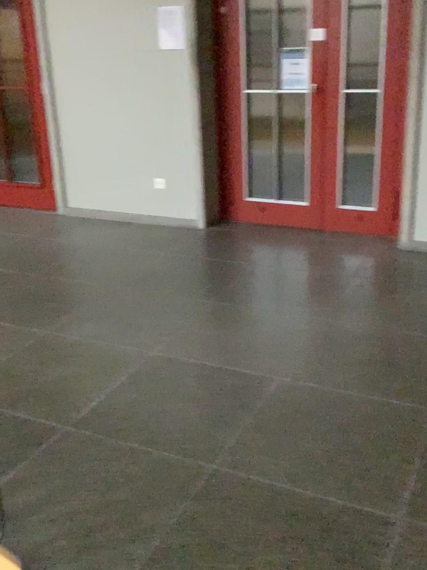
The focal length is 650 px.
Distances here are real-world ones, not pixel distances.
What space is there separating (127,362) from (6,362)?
60 cm

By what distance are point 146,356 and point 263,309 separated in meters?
0.81

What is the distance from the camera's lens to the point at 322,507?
2224 millimetres

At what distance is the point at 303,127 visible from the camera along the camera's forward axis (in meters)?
4.91

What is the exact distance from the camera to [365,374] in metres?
3.02

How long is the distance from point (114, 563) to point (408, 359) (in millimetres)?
1712

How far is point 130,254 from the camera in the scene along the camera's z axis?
4.71 m

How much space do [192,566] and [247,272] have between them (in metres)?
2.48

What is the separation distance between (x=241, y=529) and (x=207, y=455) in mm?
413

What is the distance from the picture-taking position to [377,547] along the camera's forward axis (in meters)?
2.05

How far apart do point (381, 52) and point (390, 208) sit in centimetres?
111

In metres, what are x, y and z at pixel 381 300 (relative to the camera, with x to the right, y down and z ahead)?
(0.97, 0.09, 3.81)

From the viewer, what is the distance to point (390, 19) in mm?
4305

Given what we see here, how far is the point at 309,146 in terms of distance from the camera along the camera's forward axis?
16.1 feet

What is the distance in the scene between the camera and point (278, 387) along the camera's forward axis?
2.96 meters

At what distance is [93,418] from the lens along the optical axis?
9.13 feet

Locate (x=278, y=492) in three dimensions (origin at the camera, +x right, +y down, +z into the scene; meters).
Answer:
(0.22, 0.71, 2.30)

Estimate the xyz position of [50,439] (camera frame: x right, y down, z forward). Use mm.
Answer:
(-648, 611, 2649)
